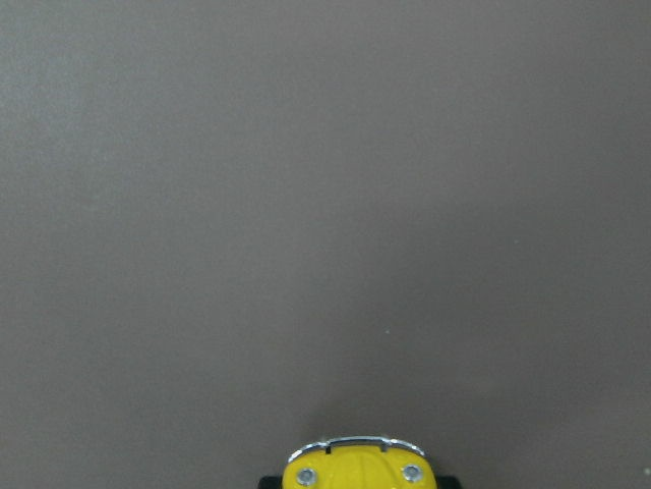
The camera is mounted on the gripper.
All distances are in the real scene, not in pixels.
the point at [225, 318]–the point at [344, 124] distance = 89 mm
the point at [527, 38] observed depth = 197 mm
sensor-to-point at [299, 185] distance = 185 mm
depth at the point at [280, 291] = 177 mm
